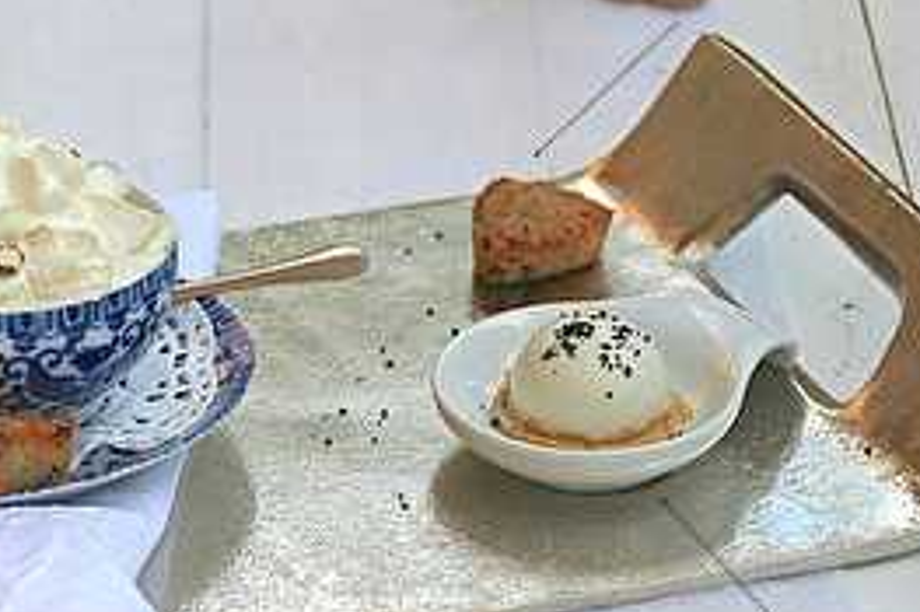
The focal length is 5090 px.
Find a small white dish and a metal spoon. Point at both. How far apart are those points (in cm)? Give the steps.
Small white dish: at (690, 361), depth ≈ 141.2 cm
Metal spoon: at (281, 274), depth ≈ 142.9 cm
Gap across the image ≈ 11.6 cm
Depth gap = 142.9 − 141.2 = 1.7 cm
Straight-line distance = √(gap across the image² + depth gap²) = √(11.6² + 1.7²) = 11.7 cm
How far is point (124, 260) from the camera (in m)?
1.386
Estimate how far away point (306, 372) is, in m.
1.438
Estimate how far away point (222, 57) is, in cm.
172.7
